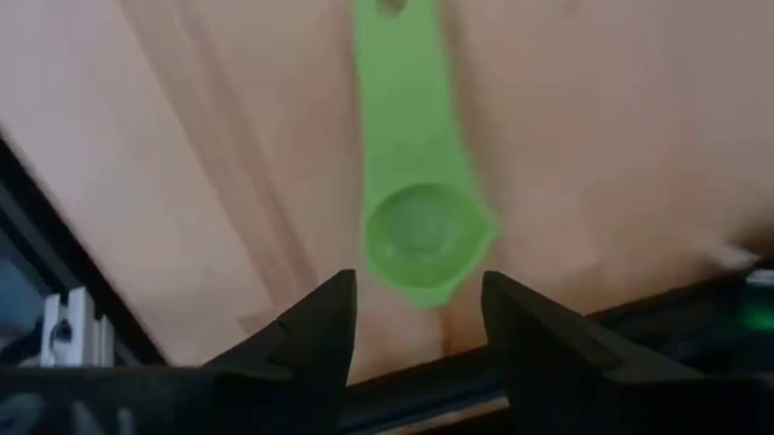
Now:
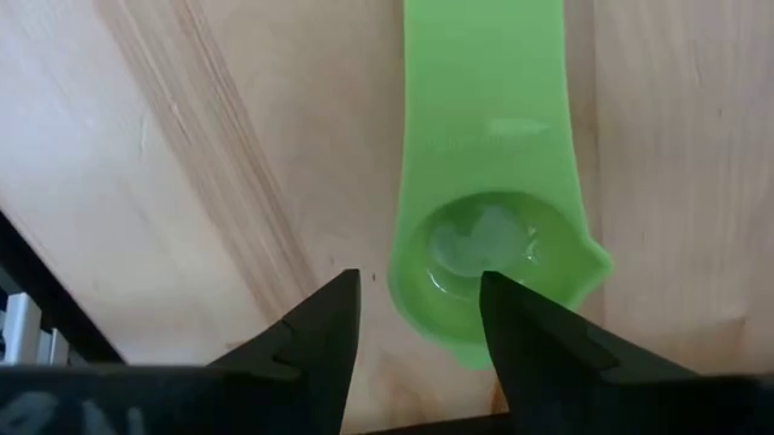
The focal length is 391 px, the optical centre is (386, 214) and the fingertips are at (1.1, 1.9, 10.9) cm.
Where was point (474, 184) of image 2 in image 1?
[407, 183]
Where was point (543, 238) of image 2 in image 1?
[454, 214]
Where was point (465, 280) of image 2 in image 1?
[410, 250]
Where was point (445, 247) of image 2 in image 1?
[394, 227]
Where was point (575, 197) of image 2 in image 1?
[467, 180]
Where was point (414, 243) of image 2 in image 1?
[372, 225]
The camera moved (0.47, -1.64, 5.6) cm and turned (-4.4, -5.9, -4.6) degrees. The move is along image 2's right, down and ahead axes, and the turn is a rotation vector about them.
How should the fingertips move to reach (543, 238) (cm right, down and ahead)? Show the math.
Same point in image 1: (454, 214)
Lens distortion: small
Corrected for the turn = (454, 214) rotated by (4.4, 5.9, 4.6) degrees = (498, 191)
Parallax in y = 191 - 238 = -47 px
Pixels from centre = 191 - 214 = -23 px
Depth = (focal length * move down - pixels from centre * move ahead) / parallax = (391 * (-1.64) - (-23) * 5.6) / (-47) = (-641.24 - (-128.8)) / (-47) = -512.44 / (-47) = 10.9 cm
Right of the camera = (x - centre x) * depth / focal length = (543 - 386) * 10.9 / 391 = 4.4 cm
Down from the camera = (y - centre y) * depth / focal length = (238 - 214) * 10.9 / 391 = 0.7 cm
From the fingertips = (right, down, depth) - fingertips = (4.4, 0.7, 10.9) - (1.1, 1.9, 10.9) = (3.3, -1.2, 0.0) cm
Between the fingers? maybe
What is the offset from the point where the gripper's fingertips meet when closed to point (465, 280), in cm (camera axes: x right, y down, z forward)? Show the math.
Same point in image 1: (410, 250)
Lens distortion: small
Corrected for the turn = (410, 250) rotated by (4.4, 5.9, 4.6) degrees = (449, 224)
Parallax in y = 224 - 280 = -56 px
Pixels from centre = 224 - 214 = 10 px
Depth = (focal length * move down - pixels from centre * move ahead) / parallax = (391 * (-1.64) - 10 * 5.6) / (-56) = (-641.24 - 56) / (-56) = -697.24 / (-56) = 12.5 cm
Right of the camera = (x - centre x) * depth / focal length = (465 - 386) * 12.5 / 391 = 2.5 cm
Down from the camera = (y - centre y) * depth / focal length = (280 - 214) * 12.5 / 391 = 2.1 cm
From the fingertips = (right, down, depth) - fingertips = (2.5, 2.1, 12.5) - (1.1, 1.9, 10.9) = (1.4, 0.2, 1.6) cm
Between the fingers? maybe
